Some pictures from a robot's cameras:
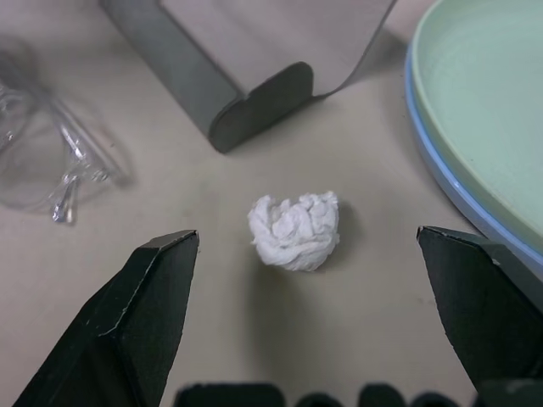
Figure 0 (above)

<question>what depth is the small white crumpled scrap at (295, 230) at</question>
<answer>approx. 4.8 in</answer>
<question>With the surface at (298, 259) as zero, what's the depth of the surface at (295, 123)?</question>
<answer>approx. 1.8 in</answer>
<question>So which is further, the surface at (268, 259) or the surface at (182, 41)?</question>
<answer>the surface at (182, 41)</answer>
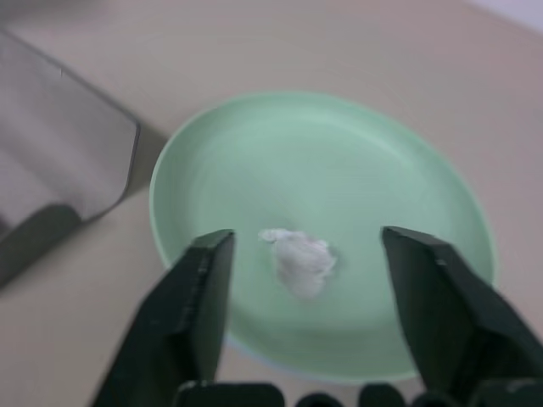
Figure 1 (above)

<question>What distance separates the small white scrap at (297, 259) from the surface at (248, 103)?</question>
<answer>approx. 4.3 in</answer>
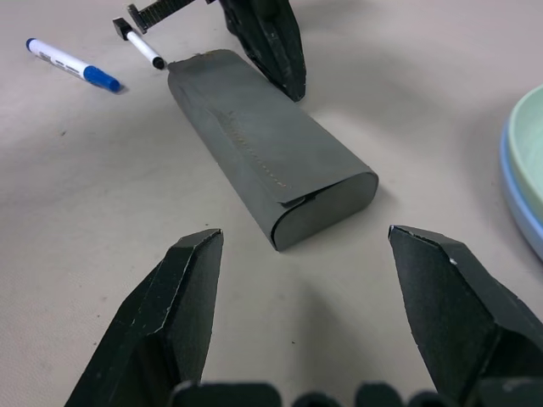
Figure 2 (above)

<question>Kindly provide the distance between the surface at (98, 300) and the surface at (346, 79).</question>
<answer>approx. 8.6 in</answer>
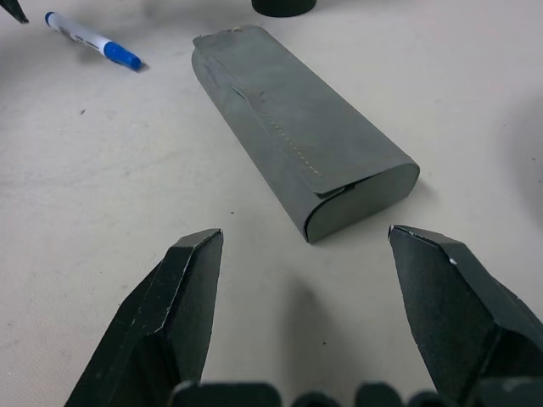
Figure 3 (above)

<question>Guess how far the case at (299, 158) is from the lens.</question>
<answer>approx. 5.7 in</answer>
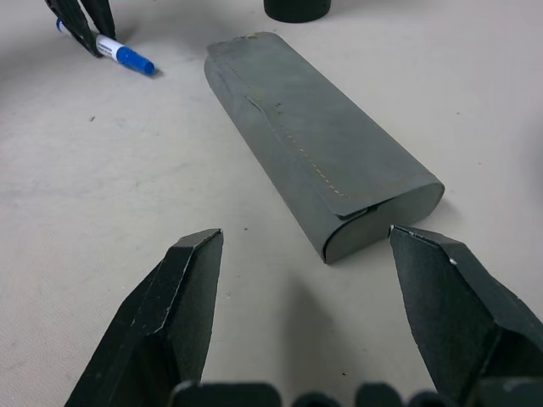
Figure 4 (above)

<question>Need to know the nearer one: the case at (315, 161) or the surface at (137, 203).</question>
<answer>the case at (315, 161)</answer>
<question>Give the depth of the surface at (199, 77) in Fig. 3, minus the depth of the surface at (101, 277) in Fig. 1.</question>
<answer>2.3 in</answer>
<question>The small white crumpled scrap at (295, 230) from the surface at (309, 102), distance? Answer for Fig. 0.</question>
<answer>approx. 3.2 in</answer>
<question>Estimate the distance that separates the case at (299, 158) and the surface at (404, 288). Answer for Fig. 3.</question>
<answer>approx. 2.7 in</answer>
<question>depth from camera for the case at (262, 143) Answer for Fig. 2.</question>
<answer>approx. 6.7 in</answer>
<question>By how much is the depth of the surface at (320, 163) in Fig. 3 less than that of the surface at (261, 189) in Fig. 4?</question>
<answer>1.3 in</answer>
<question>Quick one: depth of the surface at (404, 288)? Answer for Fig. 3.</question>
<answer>approx. 3.9 in</answer>
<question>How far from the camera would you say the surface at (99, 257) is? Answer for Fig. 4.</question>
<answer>approx. 6.1 in</answer>
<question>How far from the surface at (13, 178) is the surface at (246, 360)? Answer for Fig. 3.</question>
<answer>approx. 6.8 in</answer>
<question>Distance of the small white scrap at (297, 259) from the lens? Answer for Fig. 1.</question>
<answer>approx. 7.4 in</answer>
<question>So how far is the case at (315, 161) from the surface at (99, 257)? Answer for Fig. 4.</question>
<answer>approx. 4.3 in</answer>
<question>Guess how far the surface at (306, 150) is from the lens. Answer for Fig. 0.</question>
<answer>approx. 6.3 in</answer>
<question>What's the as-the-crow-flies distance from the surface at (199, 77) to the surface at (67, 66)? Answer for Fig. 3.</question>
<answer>approx. 5.0 in</answer>
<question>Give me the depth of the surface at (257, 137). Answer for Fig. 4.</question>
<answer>approx. 6.7 in</answer>
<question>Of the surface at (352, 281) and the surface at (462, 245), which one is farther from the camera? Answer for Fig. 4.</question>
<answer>the surface at (352, 281)</answer>
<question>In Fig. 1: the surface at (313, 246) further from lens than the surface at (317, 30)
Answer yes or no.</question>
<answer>no</answer>
